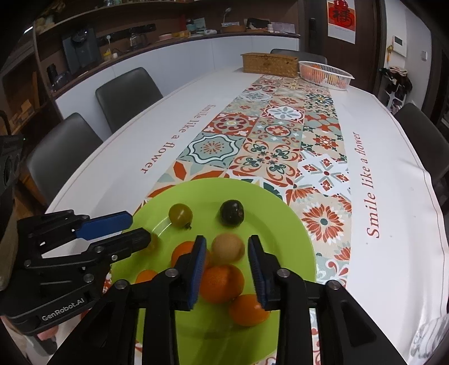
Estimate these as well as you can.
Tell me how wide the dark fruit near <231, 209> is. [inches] 1.0 in.
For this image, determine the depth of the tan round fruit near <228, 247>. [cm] 15.3 cm.
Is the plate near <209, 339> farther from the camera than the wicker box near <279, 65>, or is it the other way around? The wicker box.
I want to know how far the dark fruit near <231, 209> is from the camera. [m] 0.182 m.
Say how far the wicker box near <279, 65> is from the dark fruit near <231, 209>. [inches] 29.0 in.
